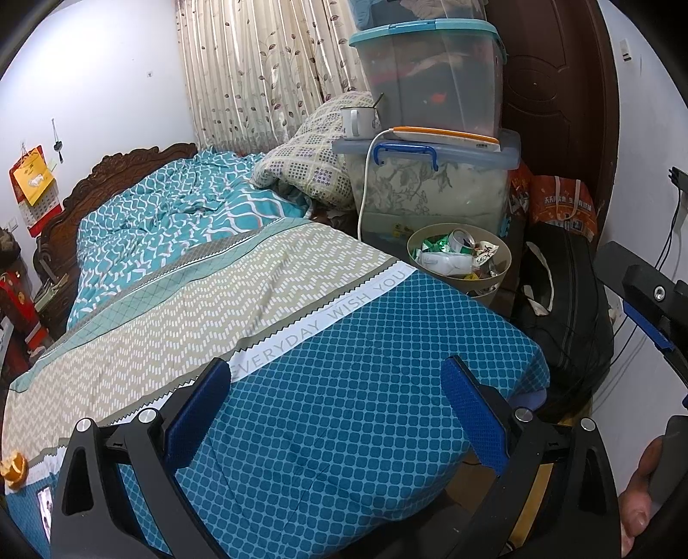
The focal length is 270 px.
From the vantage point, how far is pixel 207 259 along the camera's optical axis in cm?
60.0

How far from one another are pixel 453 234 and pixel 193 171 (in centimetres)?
195.3

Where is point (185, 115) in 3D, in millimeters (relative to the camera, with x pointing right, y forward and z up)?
(-1417, 1747, 1625)

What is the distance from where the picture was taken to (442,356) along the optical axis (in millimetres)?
287

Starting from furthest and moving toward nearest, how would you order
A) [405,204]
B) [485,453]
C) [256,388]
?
[405,204], [256,388], [485,453]

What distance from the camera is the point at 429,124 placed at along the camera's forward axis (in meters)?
0.508

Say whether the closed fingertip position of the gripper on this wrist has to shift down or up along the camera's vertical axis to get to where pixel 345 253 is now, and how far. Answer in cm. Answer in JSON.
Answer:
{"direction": "up", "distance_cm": 10.6}

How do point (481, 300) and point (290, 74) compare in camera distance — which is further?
point (290, 74)

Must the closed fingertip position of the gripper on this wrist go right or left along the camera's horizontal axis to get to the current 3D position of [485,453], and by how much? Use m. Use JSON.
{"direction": "right", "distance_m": 0.048}

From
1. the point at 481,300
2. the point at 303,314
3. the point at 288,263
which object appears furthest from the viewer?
the point at 288,263

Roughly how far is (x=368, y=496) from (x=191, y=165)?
95.33 inches

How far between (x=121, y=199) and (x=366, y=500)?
2.288 meters

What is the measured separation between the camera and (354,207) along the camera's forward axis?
789 mm

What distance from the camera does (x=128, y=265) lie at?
75.6cm

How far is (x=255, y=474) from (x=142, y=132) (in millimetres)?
2564

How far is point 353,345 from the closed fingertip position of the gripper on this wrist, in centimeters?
19.7

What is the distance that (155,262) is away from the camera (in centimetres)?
70.5

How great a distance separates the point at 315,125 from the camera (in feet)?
2.609

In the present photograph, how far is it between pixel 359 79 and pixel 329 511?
1502mm

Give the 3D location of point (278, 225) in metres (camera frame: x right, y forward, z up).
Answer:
(-0.151, 0.650, 0.163)

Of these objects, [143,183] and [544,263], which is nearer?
[544,263]

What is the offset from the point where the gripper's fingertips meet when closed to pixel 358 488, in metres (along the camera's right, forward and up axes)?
(0.019, 0.058, -0.144)

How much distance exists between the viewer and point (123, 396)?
11.25 inches

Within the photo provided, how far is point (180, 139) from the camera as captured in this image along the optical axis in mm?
1819

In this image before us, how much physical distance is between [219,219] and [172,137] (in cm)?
184.5

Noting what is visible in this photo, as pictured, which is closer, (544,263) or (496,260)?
(496,260)

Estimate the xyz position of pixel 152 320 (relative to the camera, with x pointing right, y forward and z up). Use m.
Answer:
(-0.376, 0.437, -0.062)
